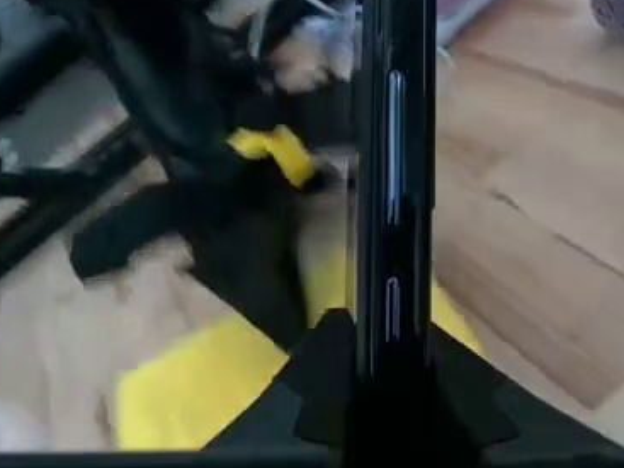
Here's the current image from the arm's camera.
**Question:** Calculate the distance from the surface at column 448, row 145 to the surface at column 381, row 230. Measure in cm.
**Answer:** 30.1 cm

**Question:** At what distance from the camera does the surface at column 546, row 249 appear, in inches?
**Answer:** 10.7 in

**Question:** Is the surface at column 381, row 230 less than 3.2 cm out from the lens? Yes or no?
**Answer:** no

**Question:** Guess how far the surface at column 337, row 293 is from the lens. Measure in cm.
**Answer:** 22.9 cm

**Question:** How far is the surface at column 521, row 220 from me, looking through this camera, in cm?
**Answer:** 29.0 cm

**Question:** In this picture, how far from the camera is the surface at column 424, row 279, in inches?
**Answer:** 3.0 in

